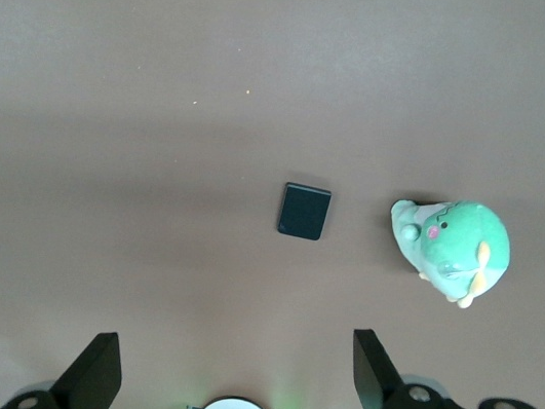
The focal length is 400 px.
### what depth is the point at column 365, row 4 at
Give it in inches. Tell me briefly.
21.9 inches from the camera.

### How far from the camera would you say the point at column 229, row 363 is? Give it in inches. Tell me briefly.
About 29.3 inches.

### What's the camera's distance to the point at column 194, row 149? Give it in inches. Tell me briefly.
The depth is 24.7 inches.

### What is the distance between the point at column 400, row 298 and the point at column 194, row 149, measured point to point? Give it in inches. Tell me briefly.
That's roughly 16.9 inches.

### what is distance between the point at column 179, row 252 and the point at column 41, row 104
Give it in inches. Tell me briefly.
Just about 12.8 inches.

